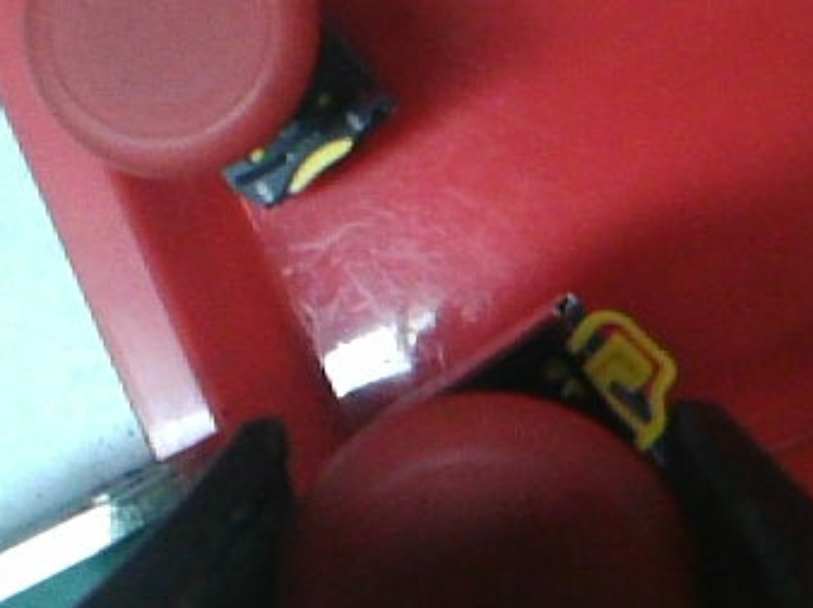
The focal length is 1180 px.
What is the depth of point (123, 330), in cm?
19.6
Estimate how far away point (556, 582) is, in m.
0.091
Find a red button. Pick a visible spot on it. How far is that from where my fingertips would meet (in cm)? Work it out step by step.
Where the fingertips would meet: at (499, 508), depth ≈ 11.7 cm
Red button: at (174, 32), depth ≈ 15.5 cm
Forward = object depth − fingertip depth = 15.5 − 11.7 = 3.8 cm
Right of the fingertips ≈ -4.1 cm
Down from the fingertips ≈ -5.2 cm
Straight-line distance = √(forward² + right² + down²) = √(3.8² + (-4.1)² + (-5.2)²) = 7.6 cm
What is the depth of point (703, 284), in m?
0.221
